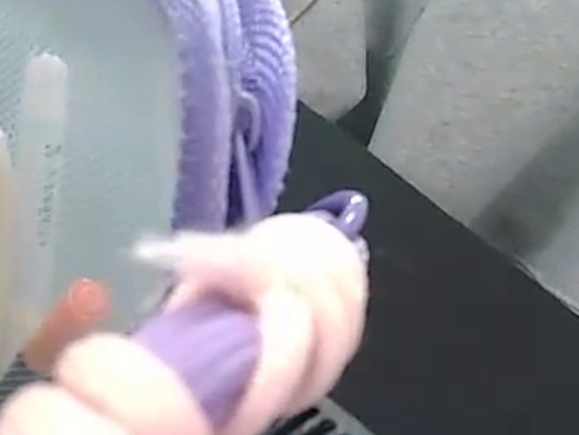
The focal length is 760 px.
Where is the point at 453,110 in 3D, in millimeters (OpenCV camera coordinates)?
(143, -94, 673)

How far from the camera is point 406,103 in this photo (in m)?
0.69

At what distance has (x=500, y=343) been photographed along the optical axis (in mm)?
442

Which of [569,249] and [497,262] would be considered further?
[569,249]

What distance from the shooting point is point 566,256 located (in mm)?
706

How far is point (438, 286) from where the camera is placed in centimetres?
46.1

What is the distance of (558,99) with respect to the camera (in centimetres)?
65.7

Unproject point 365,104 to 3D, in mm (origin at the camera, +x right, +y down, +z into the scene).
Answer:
(73, -109, 741)

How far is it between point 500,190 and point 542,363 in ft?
0.94

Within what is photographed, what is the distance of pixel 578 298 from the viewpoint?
2.243 feet

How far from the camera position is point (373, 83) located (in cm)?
73.5

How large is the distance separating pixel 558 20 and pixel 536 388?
13.23 inches

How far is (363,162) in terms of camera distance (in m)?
0.55

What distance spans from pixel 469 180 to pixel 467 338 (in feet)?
0.92

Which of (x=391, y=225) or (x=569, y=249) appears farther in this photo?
(x=569, y=249)

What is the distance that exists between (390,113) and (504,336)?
30.7 centimetres

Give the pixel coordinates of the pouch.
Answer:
(62, 74)
